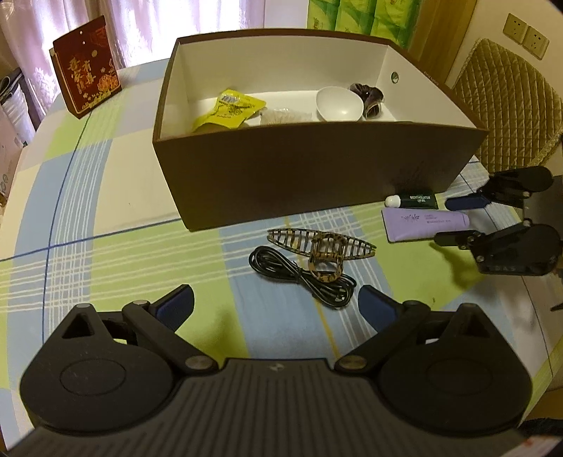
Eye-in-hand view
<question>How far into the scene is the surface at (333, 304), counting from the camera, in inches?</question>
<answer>about 8.4 inches</answer>
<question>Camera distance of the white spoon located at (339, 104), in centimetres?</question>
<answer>about 35.3 centimetres</answer>
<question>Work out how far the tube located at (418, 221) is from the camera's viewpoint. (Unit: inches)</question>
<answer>about 10.4 inches</answer>
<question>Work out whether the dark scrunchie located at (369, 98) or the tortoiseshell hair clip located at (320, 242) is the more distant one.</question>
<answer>the dark scrunchie</answer>
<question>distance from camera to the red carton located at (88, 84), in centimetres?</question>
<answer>about 32.0 centimetres</answer>
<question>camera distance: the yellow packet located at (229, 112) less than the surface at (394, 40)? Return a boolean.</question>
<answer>true</answer>
